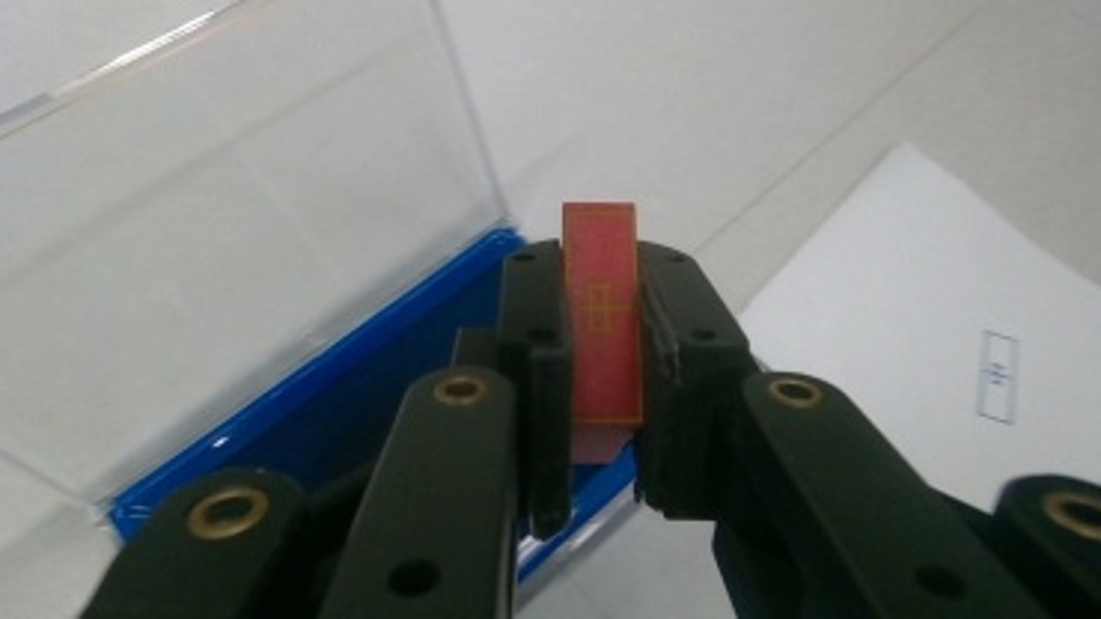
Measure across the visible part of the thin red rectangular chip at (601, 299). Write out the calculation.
Actual size ≈ 4.3 cm
Edges: (598, 202), (608, 458)
Size in pixels = √((608 - 598)² + (458 - 202)²) = 256 px
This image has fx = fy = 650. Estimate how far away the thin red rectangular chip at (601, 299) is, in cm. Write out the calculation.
Distance = focal length × actual size / size in pixels = 650 × 4.3 / 256 = 10.9 cm
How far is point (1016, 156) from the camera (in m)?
0.232
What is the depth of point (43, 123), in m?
0.224
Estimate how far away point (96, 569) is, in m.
0.170
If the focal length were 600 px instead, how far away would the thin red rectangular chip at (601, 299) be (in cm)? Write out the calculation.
Distance = focal length × actual size / size in pixels = 600 × 4.3 / 256 = 10.1 cm
